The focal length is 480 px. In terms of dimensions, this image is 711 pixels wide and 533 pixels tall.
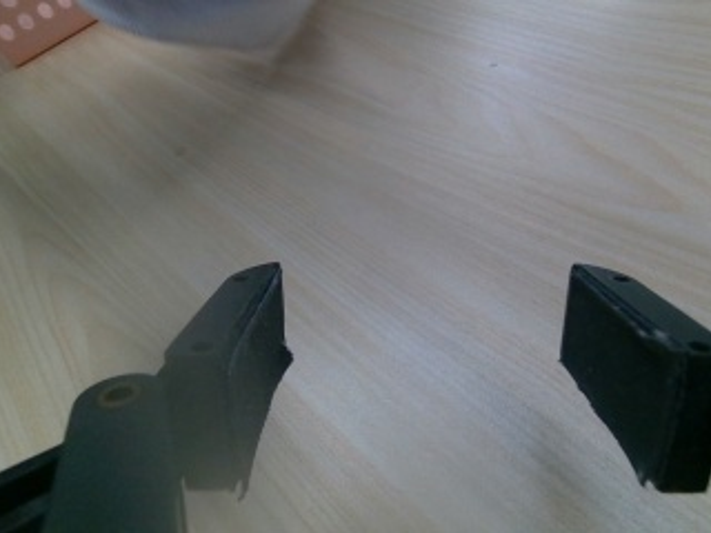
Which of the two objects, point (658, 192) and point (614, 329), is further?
point (658, 192)

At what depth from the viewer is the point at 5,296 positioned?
21.9 cm

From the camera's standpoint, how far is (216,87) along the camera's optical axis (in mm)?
278

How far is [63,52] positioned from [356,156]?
27.6cm

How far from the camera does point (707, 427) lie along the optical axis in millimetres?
66

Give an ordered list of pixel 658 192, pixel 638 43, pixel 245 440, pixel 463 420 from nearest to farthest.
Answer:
pixel 245 440
pixel 463 420
pixel 658 192
pixel 638 43

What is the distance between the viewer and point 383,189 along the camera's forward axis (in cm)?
20.0

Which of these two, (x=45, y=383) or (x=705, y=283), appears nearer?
(x=705, y=283)

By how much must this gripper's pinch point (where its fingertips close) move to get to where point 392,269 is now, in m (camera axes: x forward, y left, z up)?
(0.065, 0.001, 0.005)

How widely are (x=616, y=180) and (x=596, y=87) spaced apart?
2.22 inches

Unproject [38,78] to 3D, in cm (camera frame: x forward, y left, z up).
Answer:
(34.2, 21.7, 12.9)

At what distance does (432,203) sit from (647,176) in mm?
80

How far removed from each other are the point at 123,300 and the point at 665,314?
19.1 centimetres

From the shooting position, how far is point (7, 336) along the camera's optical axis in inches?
8.05

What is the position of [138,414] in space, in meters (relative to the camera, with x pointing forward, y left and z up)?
(0.063, 0.027, -0.019)

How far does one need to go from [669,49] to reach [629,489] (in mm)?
191

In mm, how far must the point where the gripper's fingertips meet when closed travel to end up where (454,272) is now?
61

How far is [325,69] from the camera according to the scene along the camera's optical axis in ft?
0.862

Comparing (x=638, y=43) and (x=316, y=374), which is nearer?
(x=316, y=374)

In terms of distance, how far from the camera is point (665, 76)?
0.198 metres

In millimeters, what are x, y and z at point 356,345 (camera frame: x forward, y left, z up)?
(163, -1, -26)

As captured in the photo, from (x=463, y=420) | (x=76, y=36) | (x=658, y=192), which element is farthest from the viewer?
(x=76, y=36)

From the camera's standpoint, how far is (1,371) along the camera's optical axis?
0.194 m

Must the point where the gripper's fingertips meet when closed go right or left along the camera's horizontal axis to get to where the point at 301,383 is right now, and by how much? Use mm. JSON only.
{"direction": "left", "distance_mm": 33}

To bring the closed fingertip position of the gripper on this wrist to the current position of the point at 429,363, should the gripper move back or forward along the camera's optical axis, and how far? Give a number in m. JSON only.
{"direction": "forward", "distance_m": 0.041}

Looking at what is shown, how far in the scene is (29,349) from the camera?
19.7cm

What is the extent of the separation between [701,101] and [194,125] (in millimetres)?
237
